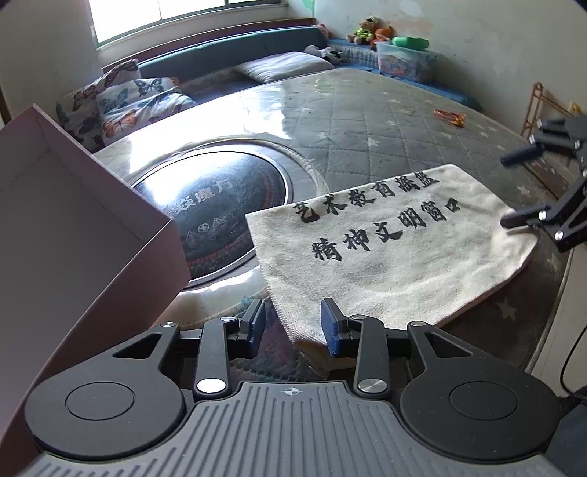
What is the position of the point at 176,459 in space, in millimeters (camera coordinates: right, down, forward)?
(-22, 41, 35)

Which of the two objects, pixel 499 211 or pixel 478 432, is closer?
pixel 478 432

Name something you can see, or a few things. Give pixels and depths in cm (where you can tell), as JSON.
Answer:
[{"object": "open pink cardboard box", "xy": [73, 239]}, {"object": "round quilted table", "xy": [367, 110], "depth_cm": 44.0}, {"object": "round black cooktop", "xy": [220, 213], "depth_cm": 27.0}, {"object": "cream canvas shopping bag", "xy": [396, 250], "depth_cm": 19.9}]

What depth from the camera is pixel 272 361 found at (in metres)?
0.164

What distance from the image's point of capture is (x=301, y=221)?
0.220m

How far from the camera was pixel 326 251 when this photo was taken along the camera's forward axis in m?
0.199

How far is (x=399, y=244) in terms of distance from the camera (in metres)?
0.203

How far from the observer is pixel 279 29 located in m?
1.859

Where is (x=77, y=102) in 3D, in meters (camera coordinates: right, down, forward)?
(-1.354, -0.853, 1.159)

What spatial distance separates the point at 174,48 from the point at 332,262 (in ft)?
7.624

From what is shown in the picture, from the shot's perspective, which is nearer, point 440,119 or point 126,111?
point 440,119

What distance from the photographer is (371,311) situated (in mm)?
164

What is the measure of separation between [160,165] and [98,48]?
2.425 m

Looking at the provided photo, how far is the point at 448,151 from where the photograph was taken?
0.338 meters

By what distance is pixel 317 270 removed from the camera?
185 mm

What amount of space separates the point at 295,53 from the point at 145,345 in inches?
88.84

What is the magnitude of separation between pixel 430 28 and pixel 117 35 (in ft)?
8.546

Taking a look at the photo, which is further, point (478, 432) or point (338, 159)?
point (338, 159)
